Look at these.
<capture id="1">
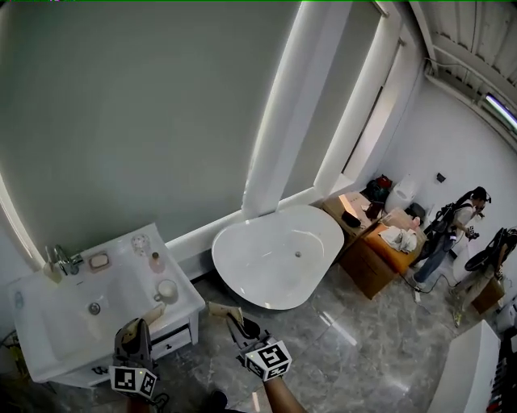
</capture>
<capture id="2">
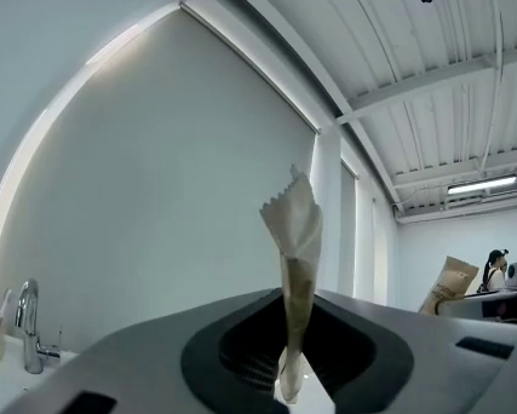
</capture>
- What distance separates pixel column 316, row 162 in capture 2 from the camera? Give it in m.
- 1.63 m
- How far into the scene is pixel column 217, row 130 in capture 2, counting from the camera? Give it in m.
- 0.99 m
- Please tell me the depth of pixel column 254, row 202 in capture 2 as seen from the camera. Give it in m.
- 1.11 m
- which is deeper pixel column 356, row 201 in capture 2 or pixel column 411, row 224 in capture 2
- pixel column 411, row 224 in capture 2
